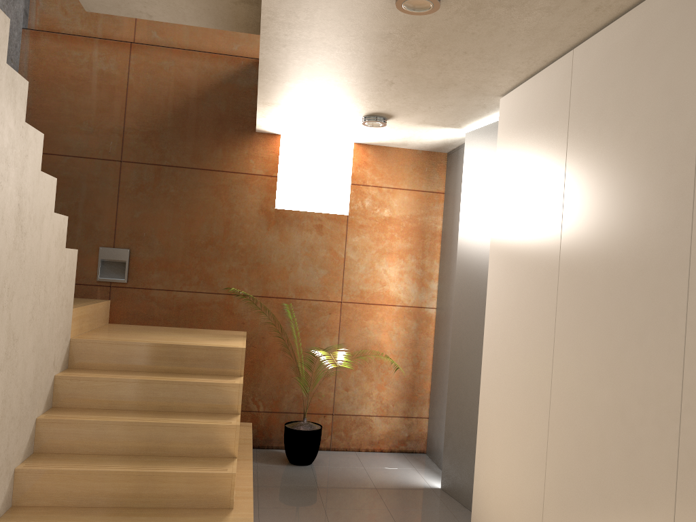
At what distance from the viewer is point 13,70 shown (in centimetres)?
252

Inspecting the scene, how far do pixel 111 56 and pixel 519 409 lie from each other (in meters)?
3.93

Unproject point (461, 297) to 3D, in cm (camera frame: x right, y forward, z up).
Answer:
(78, 413, -25)

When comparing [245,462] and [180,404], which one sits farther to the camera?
[245,462]

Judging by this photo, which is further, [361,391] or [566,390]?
[361,391]

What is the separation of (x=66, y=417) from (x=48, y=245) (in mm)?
919

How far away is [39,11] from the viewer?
184 inches

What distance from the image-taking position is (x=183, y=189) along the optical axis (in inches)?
187

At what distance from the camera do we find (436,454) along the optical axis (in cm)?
475

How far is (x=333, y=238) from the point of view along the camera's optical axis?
493 centimetres

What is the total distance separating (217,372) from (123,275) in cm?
139

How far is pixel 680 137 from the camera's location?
1.96 meters

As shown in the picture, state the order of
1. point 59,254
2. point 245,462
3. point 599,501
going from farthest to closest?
point 245,462
point 59,254
point 599,501

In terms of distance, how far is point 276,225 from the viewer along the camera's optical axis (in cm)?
485

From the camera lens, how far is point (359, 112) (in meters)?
4.04

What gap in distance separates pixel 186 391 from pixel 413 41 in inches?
89.9

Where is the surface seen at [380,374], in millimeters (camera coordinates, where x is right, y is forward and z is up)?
(272, 4975, -940)

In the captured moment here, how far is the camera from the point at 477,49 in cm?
282

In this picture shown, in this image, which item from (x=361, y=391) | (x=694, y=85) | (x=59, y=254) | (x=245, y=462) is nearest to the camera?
(x=694, y=85)

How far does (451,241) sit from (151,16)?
8.77 ft

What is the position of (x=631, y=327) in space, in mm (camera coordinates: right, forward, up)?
(1001, 2132, -237)

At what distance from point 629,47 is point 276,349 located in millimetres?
3402

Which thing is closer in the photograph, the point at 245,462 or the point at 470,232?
the point at 245,462
